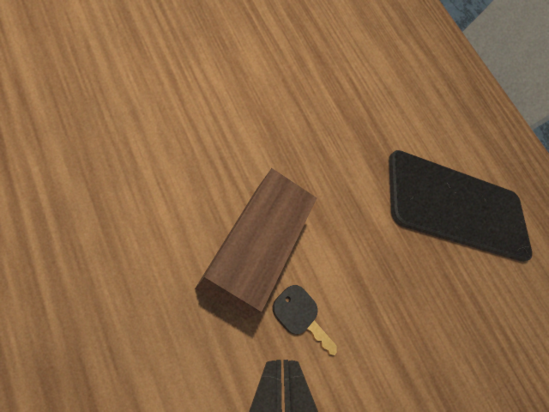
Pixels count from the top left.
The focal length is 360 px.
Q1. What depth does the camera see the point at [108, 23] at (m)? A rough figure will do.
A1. 0.28

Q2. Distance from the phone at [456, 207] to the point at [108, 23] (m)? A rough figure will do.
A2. 0.33

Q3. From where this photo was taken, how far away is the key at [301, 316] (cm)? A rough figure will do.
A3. 23

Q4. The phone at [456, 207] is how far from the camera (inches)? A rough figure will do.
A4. 13

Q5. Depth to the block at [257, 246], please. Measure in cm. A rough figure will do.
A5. 21

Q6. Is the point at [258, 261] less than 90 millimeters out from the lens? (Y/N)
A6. N

